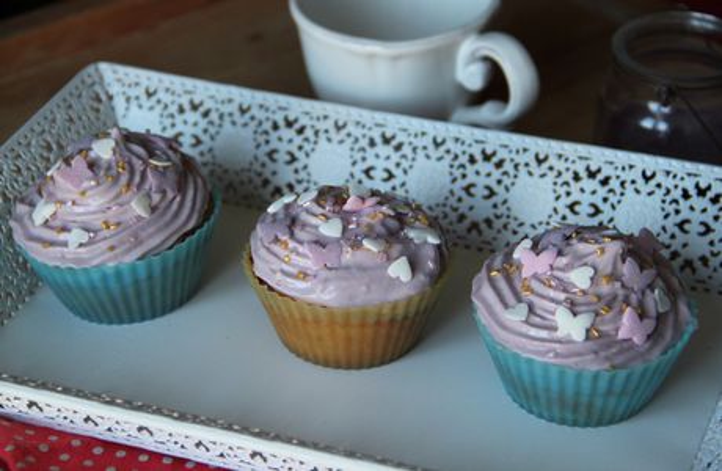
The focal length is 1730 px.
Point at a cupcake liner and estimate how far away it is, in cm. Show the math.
Pixel: (579, 383)
Endpoints: (501, 380), (658, 387)
Size in pixels = sqrt((658 - 501)^2 + (387 - 380)^2) = 157 px
Physical size ≈ 5.5 cm
Distance = focal length * physical size / size in pixels = 1730 * 5.5 / 157 = 60.6 cm
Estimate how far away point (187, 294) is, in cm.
68.7
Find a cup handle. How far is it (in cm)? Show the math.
Pixel: (482, 74)
Endpoints: (492, 32), (499, 126)
Size in pixels = sqrt((499 - 492)^2 + (126 - 32)^2) = 94 px
Physical size ≈ 3.9 cm
Distance = focal length * physical size / size in pixels = 1730 * 3.9 / 94 = 71.8 cm
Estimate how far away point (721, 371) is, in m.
0.639
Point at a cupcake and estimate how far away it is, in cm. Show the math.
Pixel: (583, 322)
Endpoints: (476, 313), (692, 332)
Size in pixels = sqrt((692 - 476)^2 + (332 - 313)^2) = 217 px
Physical size ≈ 7.6 cm
Distance = focal length * physical size / size in pixels = 1730 * 7.6 / 217 = 60.6 cm
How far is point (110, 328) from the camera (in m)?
0.678
